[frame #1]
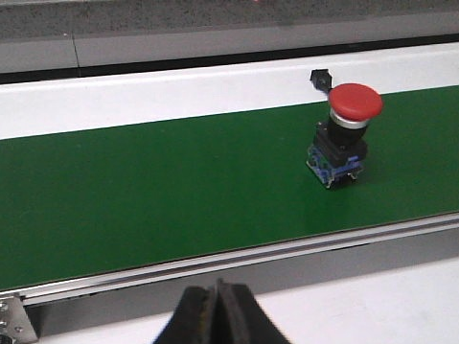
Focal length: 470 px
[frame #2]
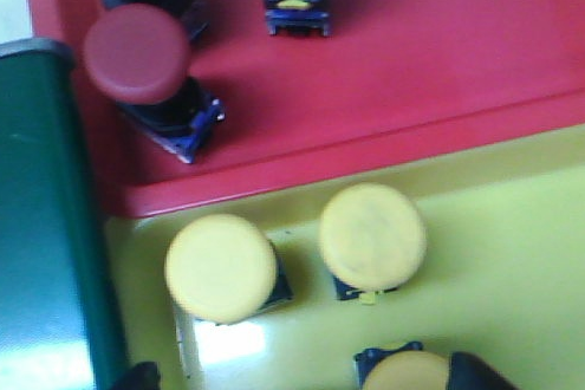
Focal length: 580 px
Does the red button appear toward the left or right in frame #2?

Left

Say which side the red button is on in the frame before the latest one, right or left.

Right

